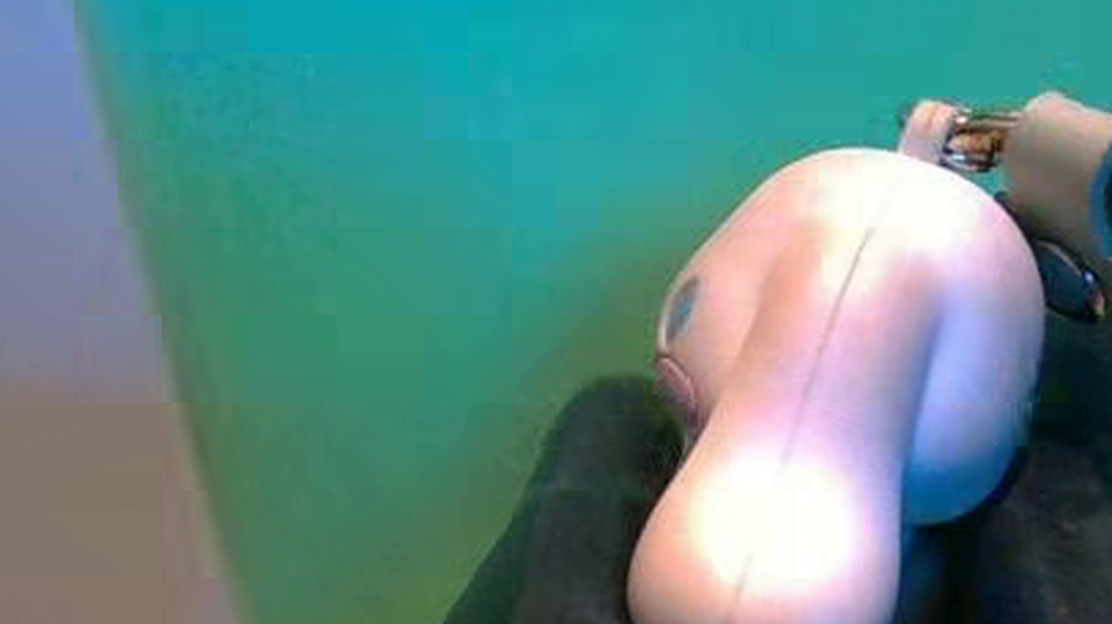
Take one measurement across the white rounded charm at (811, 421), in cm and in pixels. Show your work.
Actual size ≈ 2.4 cm
Edges: (667, 388), (1005, 466)
Size in the image = √((1005 - 667)² + (466 - 388)²) = 347 px
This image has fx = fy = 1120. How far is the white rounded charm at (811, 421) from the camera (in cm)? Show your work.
Distance = focal length × actual size / size in the image = 1120 × 2.4 / 347 = 7.7 cm
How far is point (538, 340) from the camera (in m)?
0.11
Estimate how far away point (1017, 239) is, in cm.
8.2
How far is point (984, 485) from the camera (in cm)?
7.7
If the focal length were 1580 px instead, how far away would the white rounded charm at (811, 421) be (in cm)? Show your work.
Distance = focal length × actual size / size in the image = 1580 × 2.4 / 347 = 10.9 cm
